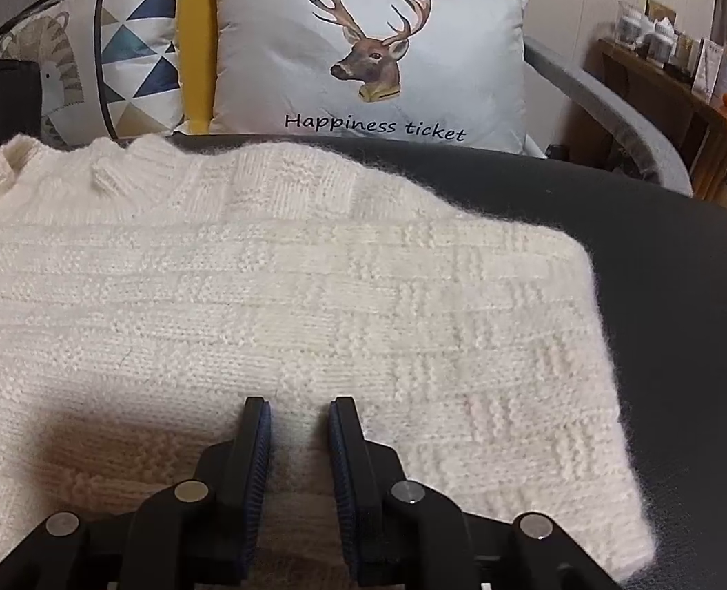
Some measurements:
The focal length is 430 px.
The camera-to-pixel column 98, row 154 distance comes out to 20.1 cm.
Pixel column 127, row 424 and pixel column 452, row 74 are 63.2 cm apart.
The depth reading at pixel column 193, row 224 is 16.9 cm.
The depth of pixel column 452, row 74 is 57.4 cm.
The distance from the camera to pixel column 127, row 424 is 10.4 cm.
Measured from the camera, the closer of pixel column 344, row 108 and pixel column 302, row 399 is pixel column 302, row 399.
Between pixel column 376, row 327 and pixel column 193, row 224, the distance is 9.1 cm.
